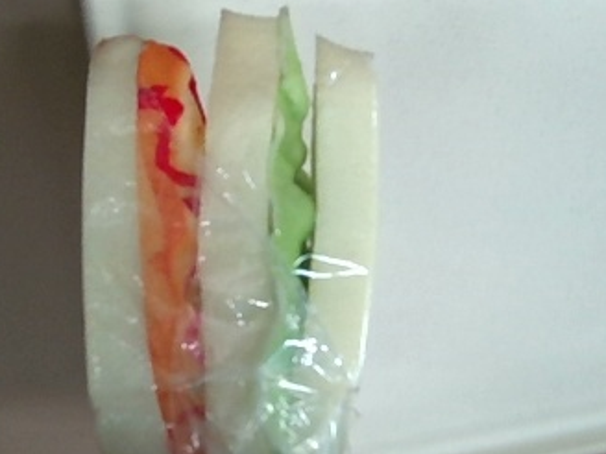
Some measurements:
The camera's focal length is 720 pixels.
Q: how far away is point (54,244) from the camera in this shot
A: 9.1 in
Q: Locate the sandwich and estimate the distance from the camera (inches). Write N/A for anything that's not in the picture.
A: (226,299), 4.4 in
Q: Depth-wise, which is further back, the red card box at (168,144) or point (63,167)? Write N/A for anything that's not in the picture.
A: N/A
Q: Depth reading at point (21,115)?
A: 8.3 in
